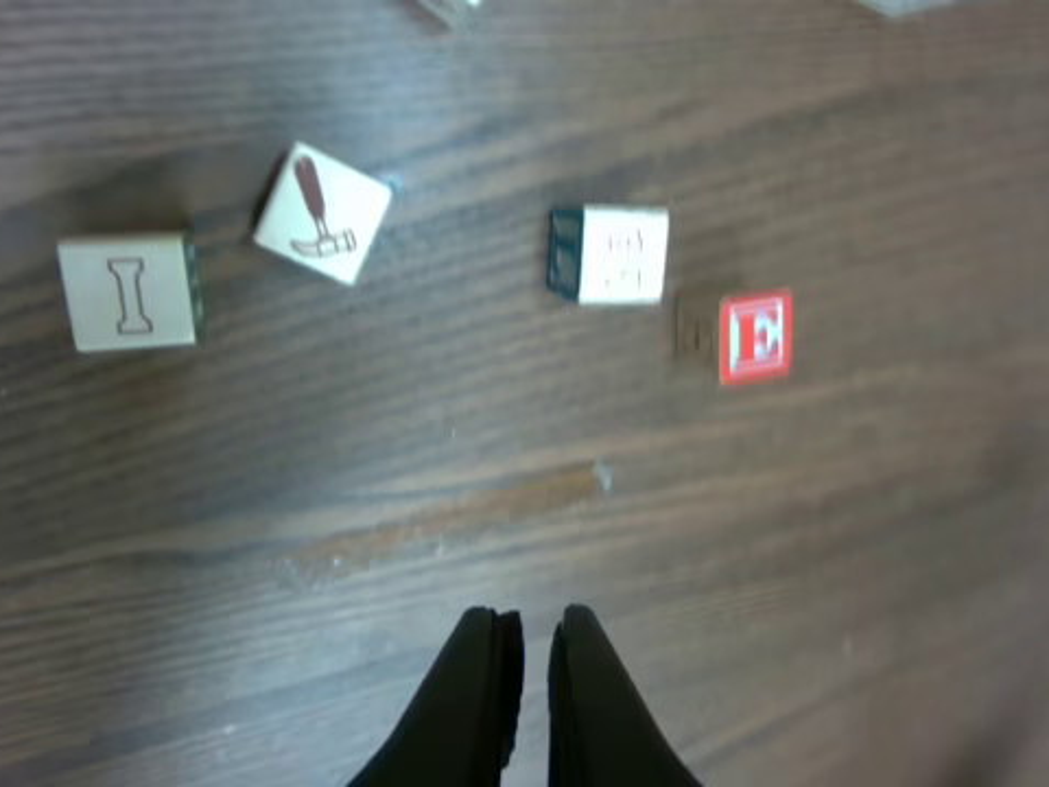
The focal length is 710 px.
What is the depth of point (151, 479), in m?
0.231
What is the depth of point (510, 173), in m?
0.241
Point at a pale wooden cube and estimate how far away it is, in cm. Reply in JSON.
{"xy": [127, 272], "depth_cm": 18.7}
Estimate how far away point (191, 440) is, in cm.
23.1
